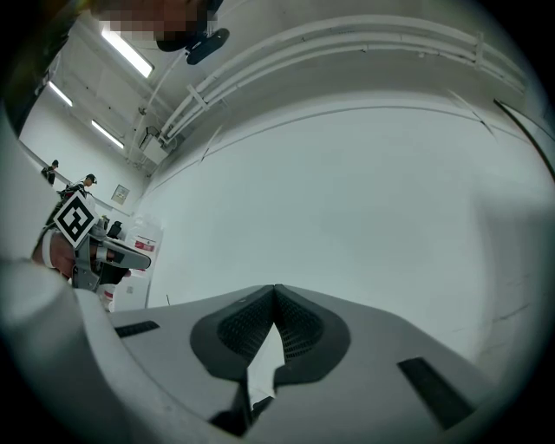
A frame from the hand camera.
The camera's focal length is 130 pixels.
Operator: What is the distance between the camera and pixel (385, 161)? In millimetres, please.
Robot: 446
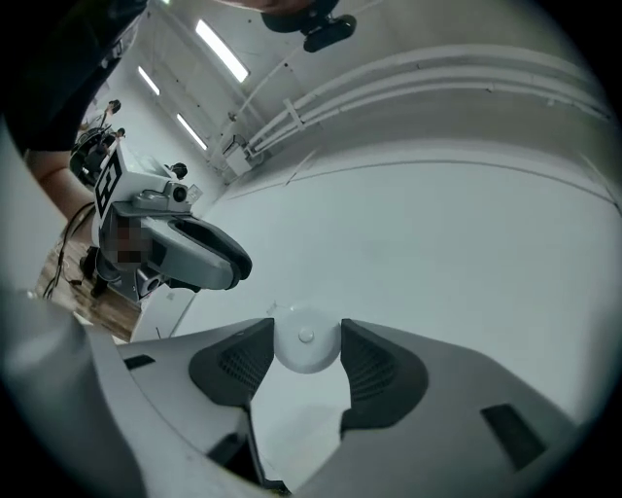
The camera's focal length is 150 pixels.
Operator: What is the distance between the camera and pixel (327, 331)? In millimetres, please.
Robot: 91
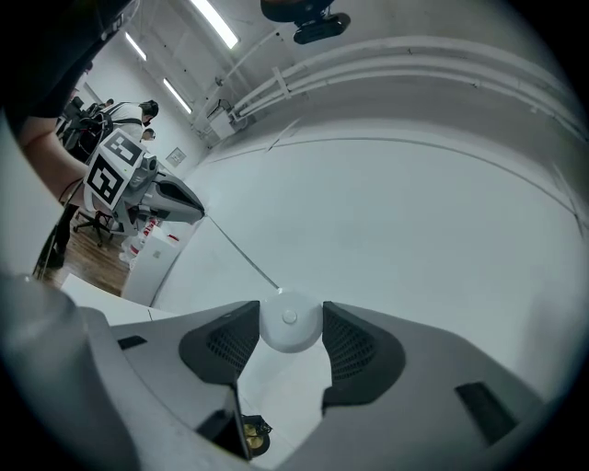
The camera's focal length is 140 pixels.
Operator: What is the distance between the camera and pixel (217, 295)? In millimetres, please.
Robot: 629
